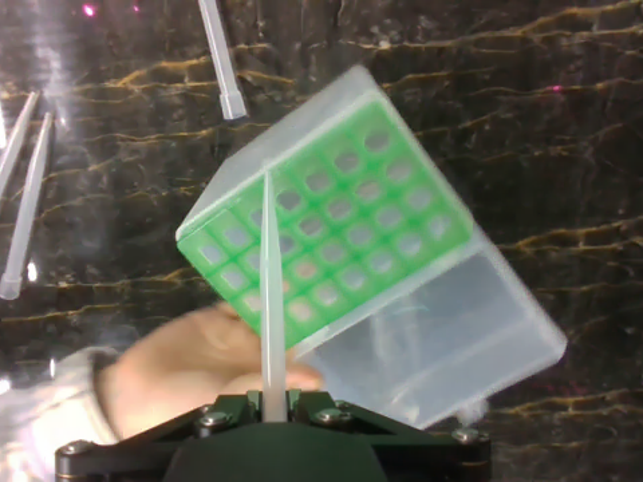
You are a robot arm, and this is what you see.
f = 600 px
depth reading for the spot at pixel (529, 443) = 0.514 meters.
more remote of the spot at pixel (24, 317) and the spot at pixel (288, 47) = The spot at pixel (24, 317).
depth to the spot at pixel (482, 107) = 0.401 meters.
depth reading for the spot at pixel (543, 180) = 0.421 meters.
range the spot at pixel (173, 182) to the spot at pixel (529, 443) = 0.357 meters.
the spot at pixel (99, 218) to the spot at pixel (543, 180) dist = 0.313 meters.
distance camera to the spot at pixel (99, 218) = 0.435 meters.
